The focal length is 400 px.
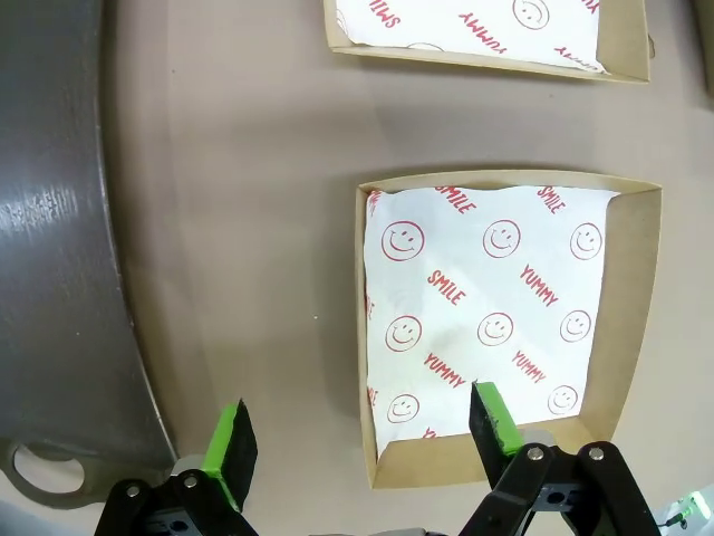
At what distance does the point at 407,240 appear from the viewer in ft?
0.56

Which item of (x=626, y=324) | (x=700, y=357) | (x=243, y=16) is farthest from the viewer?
(x=700, y=357)

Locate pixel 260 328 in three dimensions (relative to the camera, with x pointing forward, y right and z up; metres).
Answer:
(0.186, -0.045, -0.026)

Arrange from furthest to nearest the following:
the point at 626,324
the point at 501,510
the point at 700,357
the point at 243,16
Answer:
the point at 700,357 → the point at 626,324 → the point at 243,16 → the point at 501,510

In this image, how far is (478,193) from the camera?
0.543ft

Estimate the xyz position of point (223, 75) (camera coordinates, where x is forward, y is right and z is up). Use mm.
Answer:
(152, -57, 85)

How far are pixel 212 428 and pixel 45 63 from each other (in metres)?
0.22

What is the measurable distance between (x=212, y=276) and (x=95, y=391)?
11.3 centimetres

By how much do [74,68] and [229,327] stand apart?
154 mm

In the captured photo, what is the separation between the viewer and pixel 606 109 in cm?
15.5

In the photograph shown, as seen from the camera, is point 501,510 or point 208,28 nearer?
point 501,510

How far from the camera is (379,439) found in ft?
0.67

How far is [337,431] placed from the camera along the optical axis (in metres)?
0.20

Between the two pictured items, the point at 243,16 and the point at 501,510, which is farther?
the point at 243,16

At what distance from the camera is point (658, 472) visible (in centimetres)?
22.9

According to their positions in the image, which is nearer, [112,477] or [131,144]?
[131,144]

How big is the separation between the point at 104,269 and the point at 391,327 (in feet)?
0.48

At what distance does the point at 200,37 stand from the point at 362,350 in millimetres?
153

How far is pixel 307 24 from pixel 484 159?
0.313ft

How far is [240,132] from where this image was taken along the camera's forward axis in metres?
0.16

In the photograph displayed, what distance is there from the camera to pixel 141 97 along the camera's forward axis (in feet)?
0.50

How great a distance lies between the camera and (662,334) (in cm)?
19.0

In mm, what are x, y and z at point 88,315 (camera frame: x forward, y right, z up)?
(183, -143, -22)
